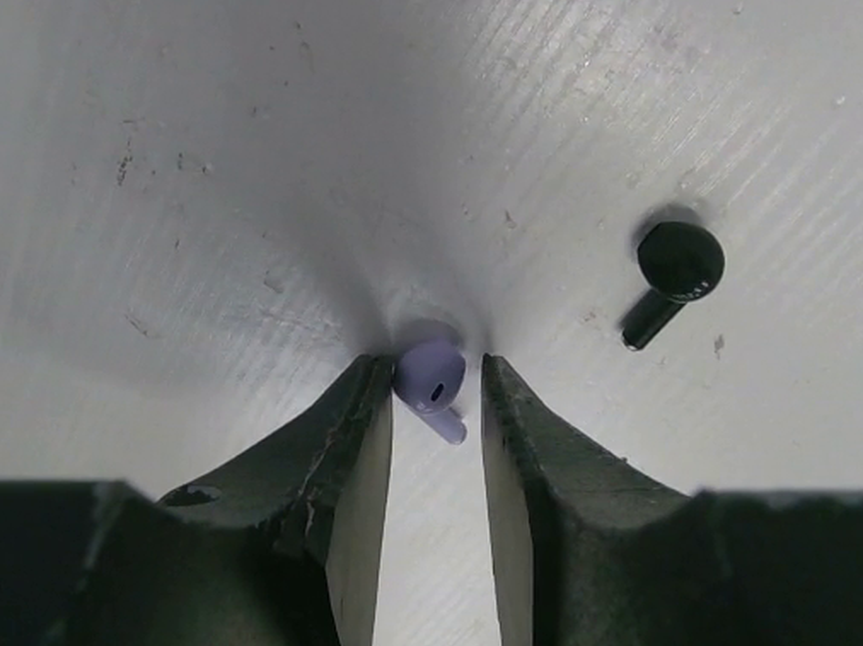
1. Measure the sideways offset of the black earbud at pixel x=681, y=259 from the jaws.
4.9 cm right
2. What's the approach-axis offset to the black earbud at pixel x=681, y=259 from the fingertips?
0.8 cm
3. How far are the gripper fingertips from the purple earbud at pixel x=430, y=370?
0.5 cm
